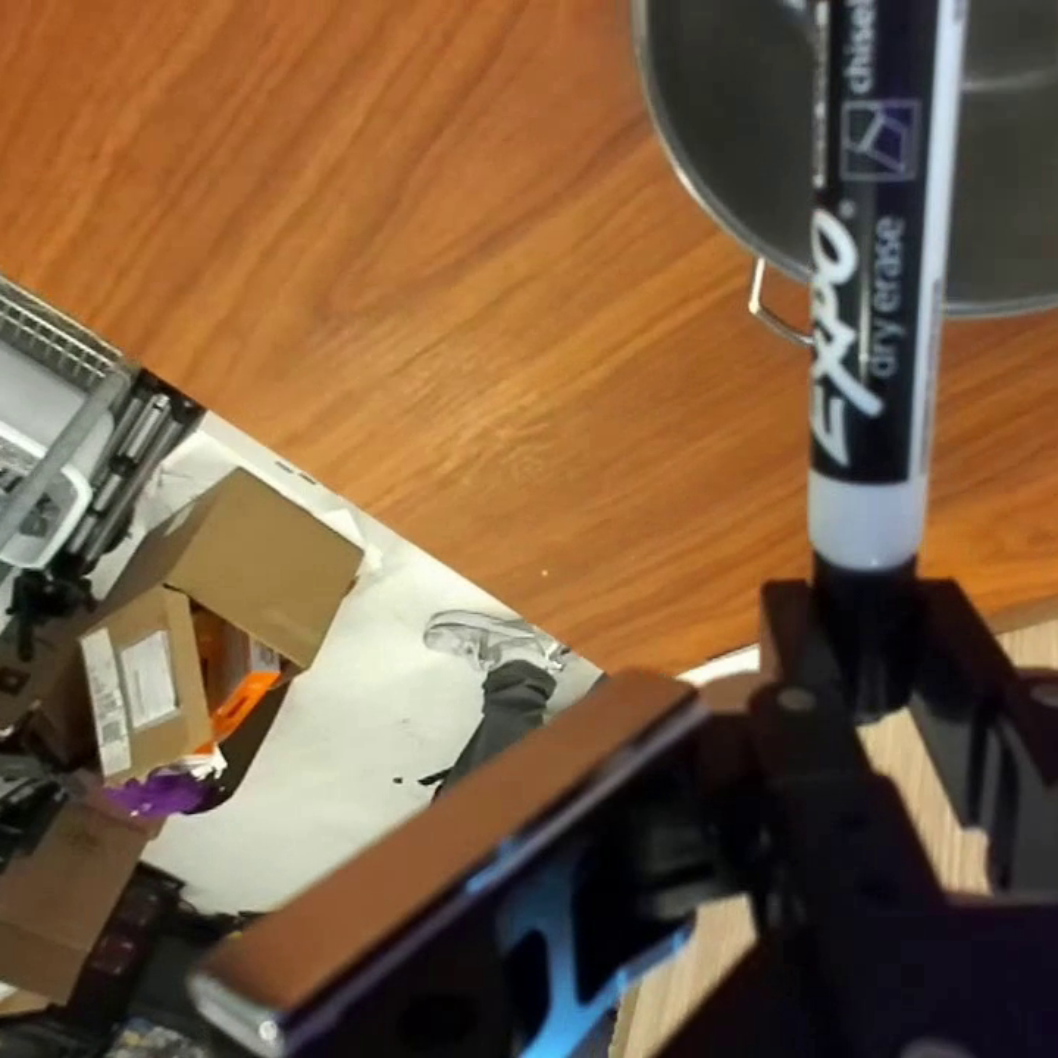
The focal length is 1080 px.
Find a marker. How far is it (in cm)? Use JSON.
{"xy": [888, 71], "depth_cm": 12.0}
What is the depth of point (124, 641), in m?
1.456
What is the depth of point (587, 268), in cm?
27.2
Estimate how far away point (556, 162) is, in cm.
24.9
